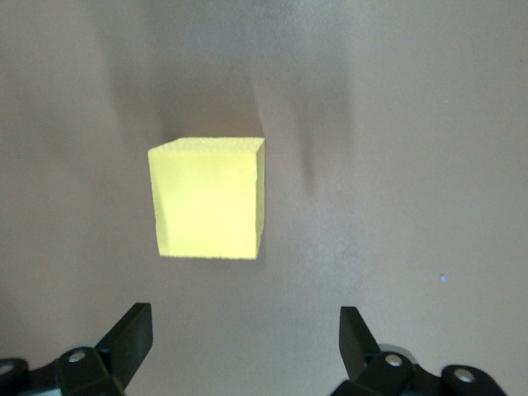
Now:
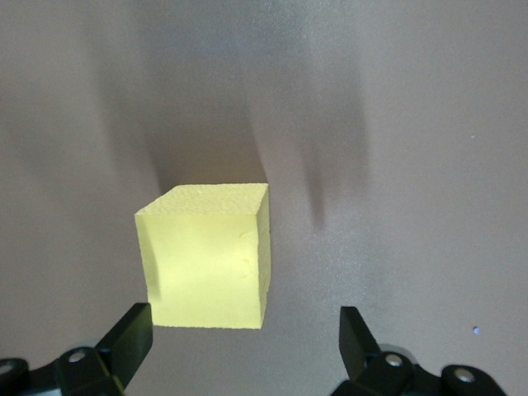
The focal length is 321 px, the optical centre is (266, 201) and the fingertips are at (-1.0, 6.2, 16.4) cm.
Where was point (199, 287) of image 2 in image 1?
[202, 220]
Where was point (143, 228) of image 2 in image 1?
[155, 164]
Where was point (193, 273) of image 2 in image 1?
[198, 206]
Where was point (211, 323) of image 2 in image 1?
[212, 253]
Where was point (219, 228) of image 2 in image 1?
[223, 164]
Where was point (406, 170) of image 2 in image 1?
[387, 129]
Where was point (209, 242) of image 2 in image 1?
[213, 178]
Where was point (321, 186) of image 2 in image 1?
[311, 141]
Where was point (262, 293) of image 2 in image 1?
[258, 230]
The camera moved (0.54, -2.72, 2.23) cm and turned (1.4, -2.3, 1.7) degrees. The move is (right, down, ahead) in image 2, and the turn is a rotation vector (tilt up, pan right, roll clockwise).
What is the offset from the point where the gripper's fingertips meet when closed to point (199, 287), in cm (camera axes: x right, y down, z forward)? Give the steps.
Match in image 1: (202, 220)
Lens distortion: small
Corrected for the turn = (202, 220) rotated by (-1.4, 2.3, -1.7) degrees = (216, 229)
Parallax in y = 229 - 287 = -58 px
Pixels from centre = 229 - 201 = 28 px
Depth = (focal length · move down - pixels from centre · move ahead) / parallax = (321 · (-2.72) - 28 · 2.23) / (-58) = (-873.12 - 62.44) / (-58) = -935.56 / (-58) = 16.1 cm
Right of the camera = (x - centre x) · depth / focal length = (199 - 266) · 16.1 / 321 = -3.4 cm
Down from the camera = (y - centre y) · depth / focal length = (287 - 201) · 16.1 / 321 = 4.3 cm
Offset = (right, down, depth) - fingertips = (-3.4, 4.3, 16.1) - (-1.0, 6.2, 16.4) = (-2.4, -1.9, -0.3) cm
Would closing now pinch that exact spot? no
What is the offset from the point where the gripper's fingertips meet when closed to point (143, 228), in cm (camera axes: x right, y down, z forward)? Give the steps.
Match in image 1: (155, 164)
Lens distortion: small
Corrected for the turn = (155, 164) rotated by (-1.4, 2.3, -1.7) degrees = (169, 175)
Parallax in y = 175 - 228 = -53 px
Pixels from centre = 175 - 201 = -26 px
Depth = (focal length · move down - pixels from centre · move ahead) / parallax = (321 · (-2.72) - (-26) · 2.23) / (-53) = (-873.12 - (-57.98)) / (-53) = -815.14 / (-53) = 15.4 cm
Right of the camera = (x - centre x) · depth / focal length = (143 - 266) · 15.4 / 321 = -5.9 cm
Down from the camera = (y - centre y) · depth / focal length = (228 - 201) · 15.4 / 321 = 1.3 cm
Offset = (right, down, depth) - fingertips = (-5.9, 1.3, 15.4) - (-1.0, 6.2, 16.4) = (-4.9, -4.9, -1.0) cm
Would closing now pinch that exact spot? no
